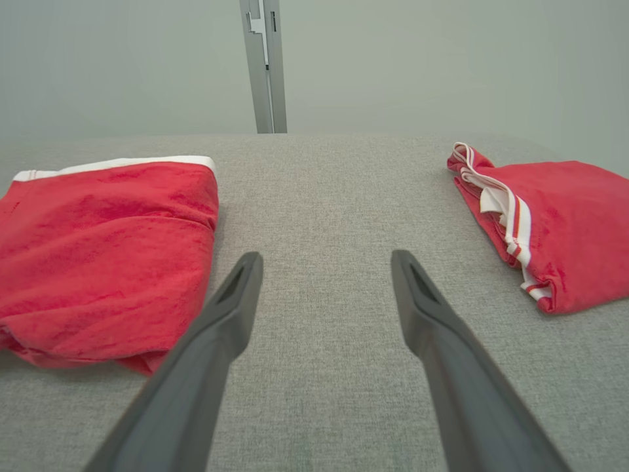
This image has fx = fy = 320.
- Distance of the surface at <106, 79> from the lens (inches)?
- 26.0 inches
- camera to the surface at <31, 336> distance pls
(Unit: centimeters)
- 16.1 centimeters
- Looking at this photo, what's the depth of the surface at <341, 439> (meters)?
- 0.163 meters
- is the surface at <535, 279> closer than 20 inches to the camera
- Yes
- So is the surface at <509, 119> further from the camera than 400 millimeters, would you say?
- Yes
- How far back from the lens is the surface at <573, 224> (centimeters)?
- 24.3 centimeters
